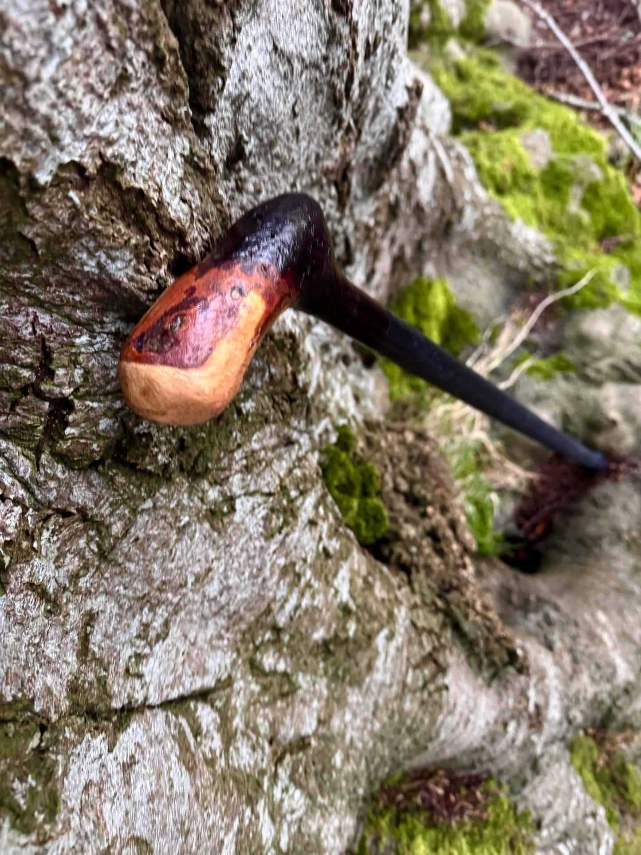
For this image, determine the depth of the thin twig at pixel (x=536, y=316). Use millimeters. Digits only.

627

Which has the larger distance to the camera, point (x=433, y=271) or point (x=388, y=610)?

point (x=433, y=271)

Please report the distance between the lens and point (x=630, y=406). Use millimeters. Digits only.

588

I'd like the distance from the camera to point (x=456, y=414). Use millimeters. Digits only.

560

